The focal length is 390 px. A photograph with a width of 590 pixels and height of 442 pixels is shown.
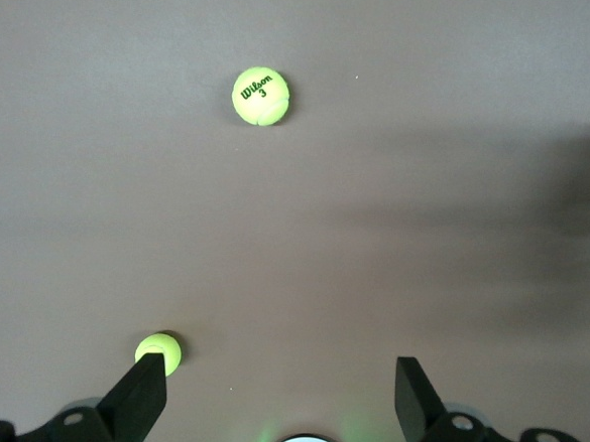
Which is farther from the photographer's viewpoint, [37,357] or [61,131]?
[37,357]

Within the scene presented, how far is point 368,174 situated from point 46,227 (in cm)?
48.3

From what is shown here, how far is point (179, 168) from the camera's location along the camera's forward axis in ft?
1.82

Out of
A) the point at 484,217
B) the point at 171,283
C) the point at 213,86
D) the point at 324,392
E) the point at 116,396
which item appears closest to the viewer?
the point at 116,396

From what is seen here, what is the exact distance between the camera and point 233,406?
0.68m

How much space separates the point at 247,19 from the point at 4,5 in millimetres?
304

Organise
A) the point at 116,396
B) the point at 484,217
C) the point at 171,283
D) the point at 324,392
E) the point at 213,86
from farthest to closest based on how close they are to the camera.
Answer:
the point at 324,392 → the point at 171,283 → the point at 484,217 → the point at 213,86 → the point at 116,396

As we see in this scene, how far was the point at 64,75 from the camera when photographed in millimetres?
525

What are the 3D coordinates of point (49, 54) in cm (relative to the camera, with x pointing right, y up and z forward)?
(-31.8, 21.6, 51.9)

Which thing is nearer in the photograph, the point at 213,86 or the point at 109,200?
the point at 213,86

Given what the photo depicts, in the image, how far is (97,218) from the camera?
584mm

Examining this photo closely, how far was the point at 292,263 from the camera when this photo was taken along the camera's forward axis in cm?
59.0

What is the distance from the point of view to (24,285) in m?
0.62

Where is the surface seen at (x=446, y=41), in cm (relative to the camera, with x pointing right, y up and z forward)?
(19.0, 22.5, 48.8)

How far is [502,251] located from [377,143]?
24.9cm

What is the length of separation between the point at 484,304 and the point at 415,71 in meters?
0.36

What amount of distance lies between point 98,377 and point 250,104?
541 mm

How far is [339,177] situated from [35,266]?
1.603 feet

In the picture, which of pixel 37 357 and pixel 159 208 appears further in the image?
pixel 37 357

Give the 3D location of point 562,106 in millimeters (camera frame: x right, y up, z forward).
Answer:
(351, 151, 503)

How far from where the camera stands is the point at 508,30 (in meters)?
0.48

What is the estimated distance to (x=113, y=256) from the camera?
60.2 centimetres

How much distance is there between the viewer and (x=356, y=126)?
1.722ft
